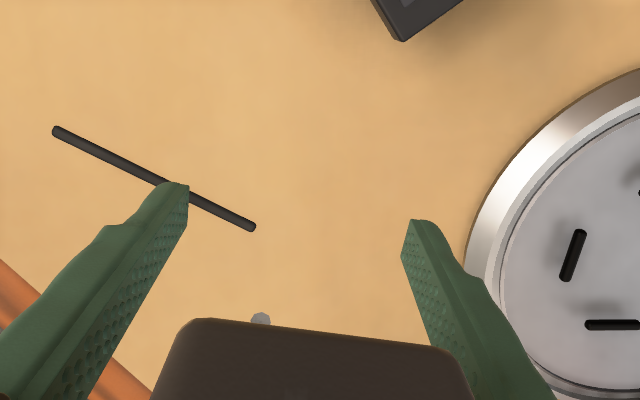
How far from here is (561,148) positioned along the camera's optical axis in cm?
25.3

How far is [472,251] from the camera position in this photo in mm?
287

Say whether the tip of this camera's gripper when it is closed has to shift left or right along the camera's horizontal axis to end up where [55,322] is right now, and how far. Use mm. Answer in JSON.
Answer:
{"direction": "left", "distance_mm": 43}

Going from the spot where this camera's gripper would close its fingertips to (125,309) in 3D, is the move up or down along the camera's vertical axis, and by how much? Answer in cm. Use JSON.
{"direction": "down", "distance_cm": 1.8}

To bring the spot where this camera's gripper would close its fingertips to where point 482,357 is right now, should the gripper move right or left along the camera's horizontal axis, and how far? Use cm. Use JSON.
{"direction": "right", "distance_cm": 4.4}

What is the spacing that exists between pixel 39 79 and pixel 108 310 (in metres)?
0.207

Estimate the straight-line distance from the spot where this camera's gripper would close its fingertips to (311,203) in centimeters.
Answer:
11.1

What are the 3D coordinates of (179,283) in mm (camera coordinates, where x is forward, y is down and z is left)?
(300, 55, 93)

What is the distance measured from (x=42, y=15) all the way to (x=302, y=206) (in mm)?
173

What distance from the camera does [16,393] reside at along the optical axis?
72mm

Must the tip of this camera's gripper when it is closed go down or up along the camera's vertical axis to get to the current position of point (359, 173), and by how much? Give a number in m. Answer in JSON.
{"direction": "up", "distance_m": 0.024}

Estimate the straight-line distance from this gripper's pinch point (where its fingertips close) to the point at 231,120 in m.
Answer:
0.113

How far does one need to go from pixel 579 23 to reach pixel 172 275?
0.282 m

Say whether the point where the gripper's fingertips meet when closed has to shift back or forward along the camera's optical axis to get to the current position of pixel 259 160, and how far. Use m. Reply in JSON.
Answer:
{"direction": "forward", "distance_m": 0.100}

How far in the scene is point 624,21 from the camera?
0.791 feet

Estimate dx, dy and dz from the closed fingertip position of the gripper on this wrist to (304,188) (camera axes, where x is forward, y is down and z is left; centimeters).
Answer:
(10.7, -1.5, 0.2)

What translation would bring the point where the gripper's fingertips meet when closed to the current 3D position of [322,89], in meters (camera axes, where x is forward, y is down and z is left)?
(0.084, -0.070, -0.009)

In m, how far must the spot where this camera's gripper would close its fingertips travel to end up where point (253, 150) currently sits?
0.109

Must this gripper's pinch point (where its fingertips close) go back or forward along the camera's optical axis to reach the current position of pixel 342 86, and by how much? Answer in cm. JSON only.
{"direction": "forward", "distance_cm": 8.4}

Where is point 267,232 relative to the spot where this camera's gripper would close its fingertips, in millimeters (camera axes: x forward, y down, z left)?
(118, 12, 25)
